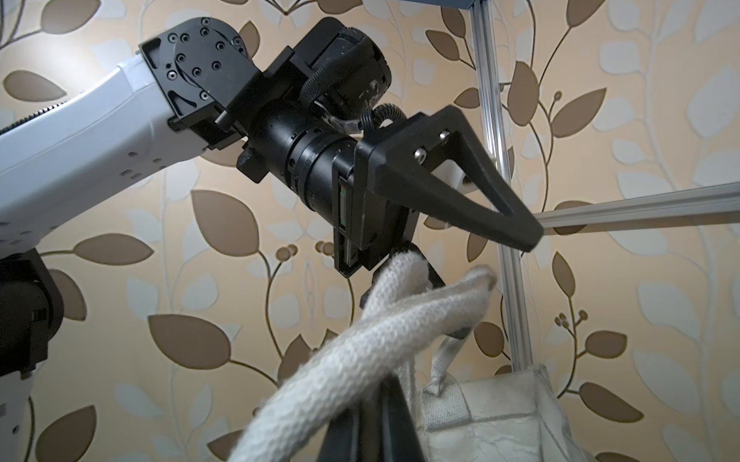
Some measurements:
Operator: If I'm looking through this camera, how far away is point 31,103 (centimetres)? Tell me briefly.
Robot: The estimated depth of point 31,103 from the camera is 49.0cm.
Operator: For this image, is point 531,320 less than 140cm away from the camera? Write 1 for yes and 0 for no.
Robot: 1
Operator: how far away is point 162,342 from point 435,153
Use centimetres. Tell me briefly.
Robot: distance from point 435,153 to point 162,342 is roughly 59.2cm
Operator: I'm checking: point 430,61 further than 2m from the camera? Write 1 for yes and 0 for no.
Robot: 0
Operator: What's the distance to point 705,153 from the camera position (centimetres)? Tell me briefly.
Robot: Point 705,153 has a depth from the camera of 36.5cm.
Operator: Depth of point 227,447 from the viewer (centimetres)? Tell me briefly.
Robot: In camera coordinates, point 227,447 has a depth of 53.2cm.
